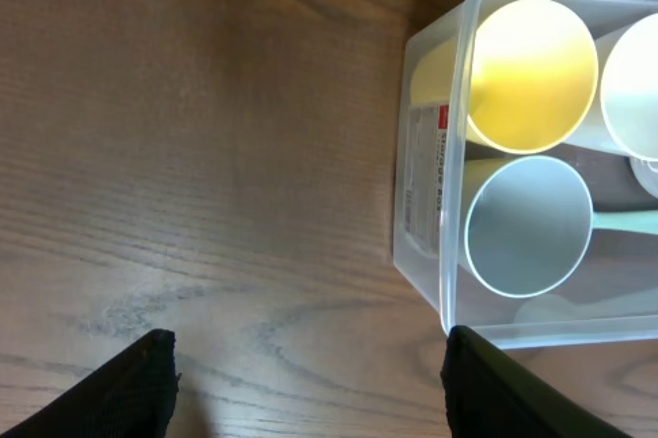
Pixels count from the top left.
**Which side would I find the container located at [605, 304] on relative to my fingers, left or right?**
right

**From the wrist camera, does the round yellow cup located at [533, 60] show up left or right of the gripper?**
right

**What's the planar correction from the current tool axis to the white cup located at [654, 113]? No need to be exact.**
199 mm right; 6 mm up

**How far from the camera would you say the round yellow cup located at [533, 60] is? No need to be exact.**
around 252 mm

**Where is the round yellow cup located at [533, 60] vertically relative to where my hand is pointing, in the wrist camera image? No need to be exact.**
31 mm up

**How far is the white cup located at [654, 113] beyond where the jaws currently end, along the gripper axis? No need to be exact.**
around 171 mm

**Teleop check — nudging the hand 300 mm forward, would it still be short of the container?**
no

